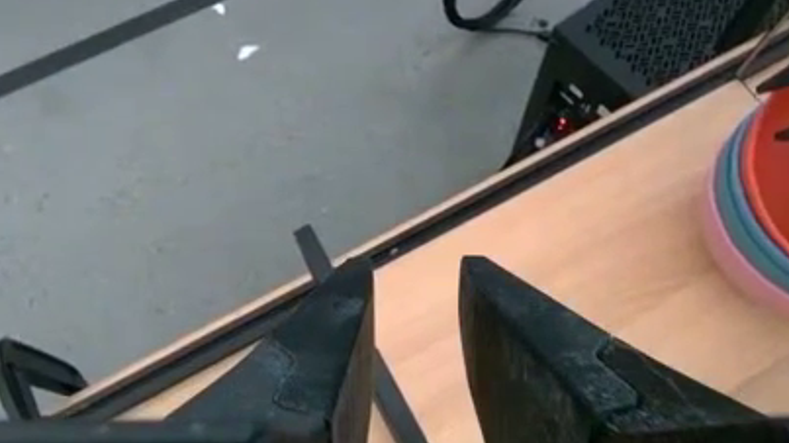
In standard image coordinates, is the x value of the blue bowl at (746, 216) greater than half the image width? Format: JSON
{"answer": "yes"}

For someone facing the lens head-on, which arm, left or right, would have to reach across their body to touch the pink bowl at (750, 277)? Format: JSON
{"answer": "right"}

